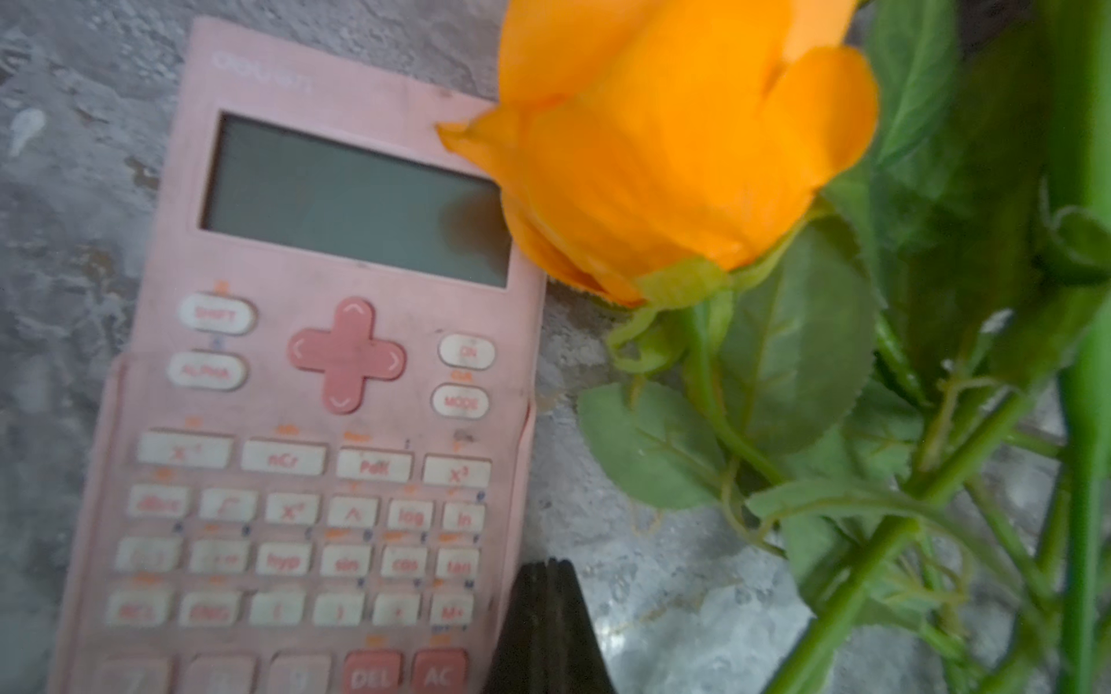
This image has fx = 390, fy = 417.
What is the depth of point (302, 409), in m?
0.077
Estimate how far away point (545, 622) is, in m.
0.072
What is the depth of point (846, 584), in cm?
8.7
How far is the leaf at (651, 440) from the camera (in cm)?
9.8
